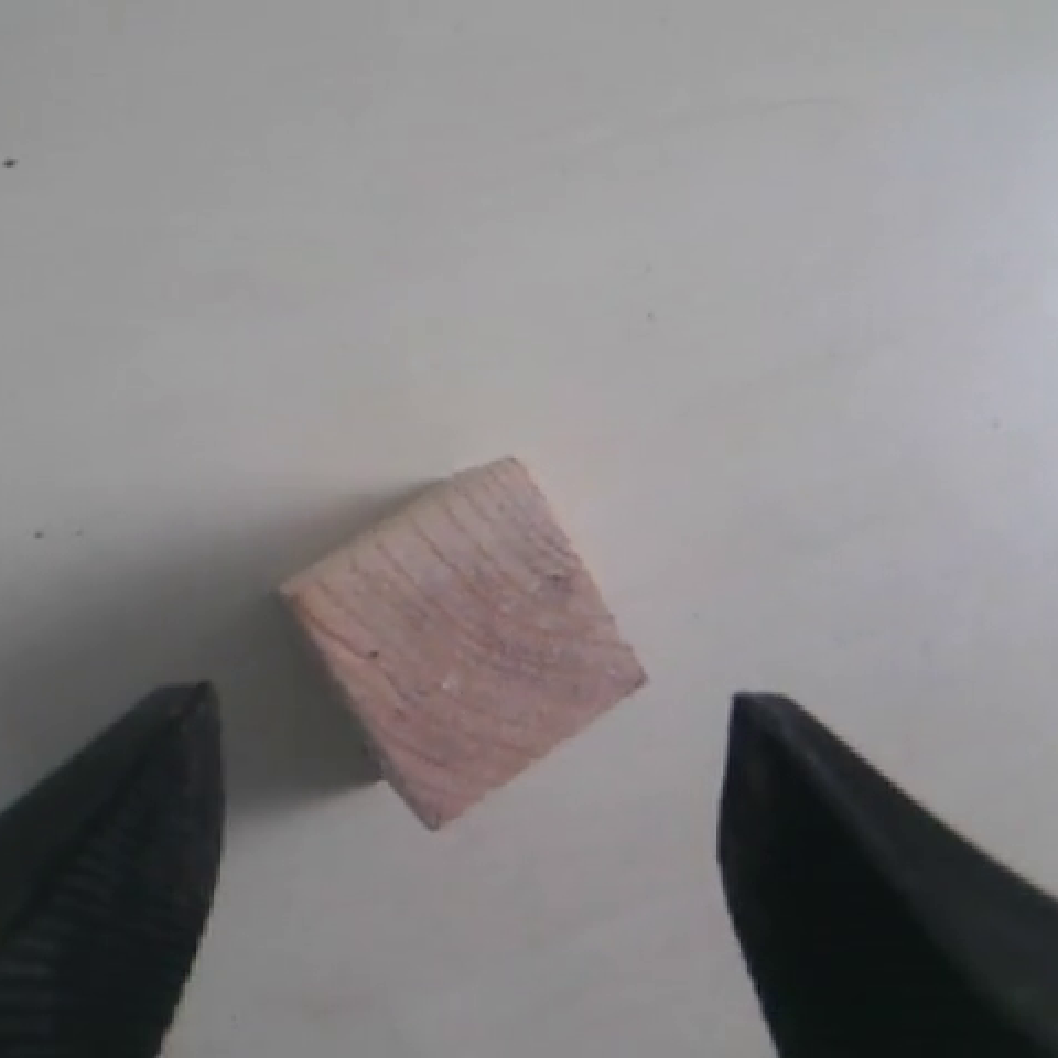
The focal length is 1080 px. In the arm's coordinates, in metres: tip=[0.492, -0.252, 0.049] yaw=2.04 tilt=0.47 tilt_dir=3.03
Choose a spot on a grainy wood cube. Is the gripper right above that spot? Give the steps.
Grainy wood cube: at (461, 627)
Spot straight below the gripper: (426, 716)
Offset right in the picture ≈ 0.005 m
Offset up in the picture ≈ 0.012 m
Picture right, in the arm's axes = (cos(yaw), sin(yaw)) = (cos(2.04), sin(2.04)) = (-0.452, 0.892)
Picture up, in the arm's axes = (-sin(yaw), cos(yaw)) = (-0.892, -0.452)
Move = offset right × picture right + offset up × picture up = 0.005 × (-0.452, 0.892) + 0.012 × (-0.892, -0.452) = (-0.013, -0.001) m
New position = tip + move = (0.492, -0.252) + (-0.013, -0.001) = (0.479, -0.253) m
Distance to move = √((-0.013)² + (-0.001)²) = 0.013 m
Lined up (within 0.02 m)? 0.013 < 0.02, so yes
